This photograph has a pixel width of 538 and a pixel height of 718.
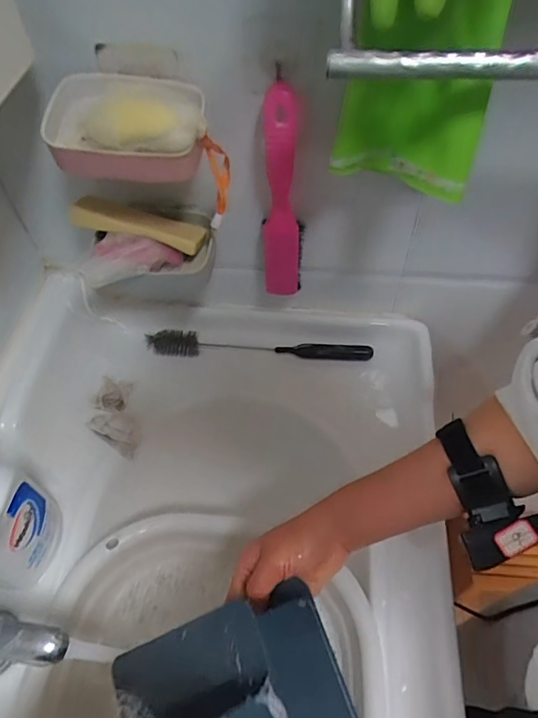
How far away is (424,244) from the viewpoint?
56.1 centimetres

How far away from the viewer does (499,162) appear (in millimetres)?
443

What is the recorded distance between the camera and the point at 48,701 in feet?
1.523

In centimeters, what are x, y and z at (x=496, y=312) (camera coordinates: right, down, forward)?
(29.1, -5.9, 63.9)

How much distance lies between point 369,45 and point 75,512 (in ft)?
1.741

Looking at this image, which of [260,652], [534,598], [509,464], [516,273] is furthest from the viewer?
[516,273]

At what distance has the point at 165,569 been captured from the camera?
1.806 feet

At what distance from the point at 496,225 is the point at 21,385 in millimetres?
547

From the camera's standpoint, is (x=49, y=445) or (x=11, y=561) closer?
(x=11, y=561)

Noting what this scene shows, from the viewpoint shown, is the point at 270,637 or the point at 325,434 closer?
the point at 270,637

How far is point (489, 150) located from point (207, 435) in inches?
17.10

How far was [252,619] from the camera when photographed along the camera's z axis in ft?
1.088

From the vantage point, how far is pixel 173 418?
2.049 ft

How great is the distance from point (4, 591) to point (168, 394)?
10.30 inches

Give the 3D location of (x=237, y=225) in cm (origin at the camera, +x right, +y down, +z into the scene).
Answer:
(-3.5, -15.3, 57.0)

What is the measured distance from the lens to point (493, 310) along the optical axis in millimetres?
637

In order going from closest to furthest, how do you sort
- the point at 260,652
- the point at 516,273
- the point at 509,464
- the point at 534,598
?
the point at 260,652, the point at 509,464, the point at 534,598, the point at 516,273

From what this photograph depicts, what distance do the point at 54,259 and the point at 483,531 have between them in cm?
56.1

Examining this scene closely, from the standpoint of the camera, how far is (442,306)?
0.640 m

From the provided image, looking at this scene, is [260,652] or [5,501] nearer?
[260,652]

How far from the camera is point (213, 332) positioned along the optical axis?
664 mm

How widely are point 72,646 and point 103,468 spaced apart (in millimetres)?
220

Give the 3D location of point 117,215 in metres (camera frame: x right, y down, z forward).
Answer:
(-0.151, -0.143, 0.498)
